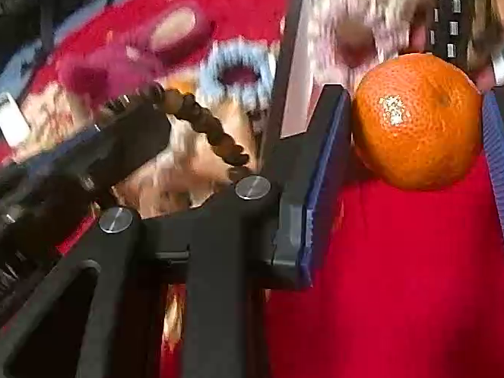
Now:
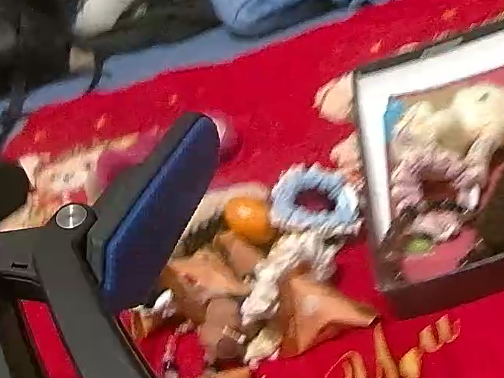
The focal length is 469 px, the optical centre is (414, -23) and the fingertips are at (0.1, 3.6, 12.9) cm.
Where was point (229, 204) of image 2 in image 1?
[168, 90]
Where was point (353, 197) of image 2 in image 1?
[273, 69]
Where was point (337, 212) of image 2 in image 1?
[262, 83]
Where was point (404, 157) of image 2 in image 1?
[314, 21]
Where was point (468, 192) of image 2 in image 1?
[382, 53]
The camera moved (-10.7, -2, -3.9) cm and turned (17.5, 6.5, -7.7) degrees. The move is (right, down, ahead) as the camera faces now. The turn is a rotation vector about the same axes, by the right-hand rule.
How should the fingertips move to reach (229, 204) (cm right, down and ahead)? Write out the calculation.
Same point in image 1: (168, 90)
Lens distortion: too large to triangulate
Depth ≈ 29.8 cm
Right of the camera ≈ -13.7 cm
Down from the camera ≈ 16.8 cm
Offset = (right, down, depth) − fingertips = (-13.7, 16.8, 29.8) − (0.1, 3.6, 12.9) = (-13.8, 13.2, 16.9) cm
Between the fingers? no
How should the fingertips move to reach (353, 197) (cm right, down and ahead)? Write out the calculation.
Same point in image 1: (273, 69)
Lens distortion: noticeable, but triangulation still works here
With the camera's turn undone = (273, 69) rotated by (-17.5, -6.5, 7.7) degrees = (169, 213)
Parallax in x = 169 − 353 = -184 px
Pixels from centre = 169 − 414 = -245 px
Depth = (focal length × move right − pixels from centre × move ahead) ÷ parallax = (469 × (-10.7) − (-245) × (-3.9)) ÷ (-184) = (-5018.3 − 955.5) ÷ (-184) = -5973.8 ÷ (-184) = 32.5 cm
Right of the camera ≈ -4.6 cm
Down from the camera ≈ 16.6 cm
Offset = (right, down, depth) − fingertips = (-4.6, 16.6, 32.5) − (0.1, 3.6, 12.9) = (-4.7, 13.0, 19.6) cm
Between the fingers? no
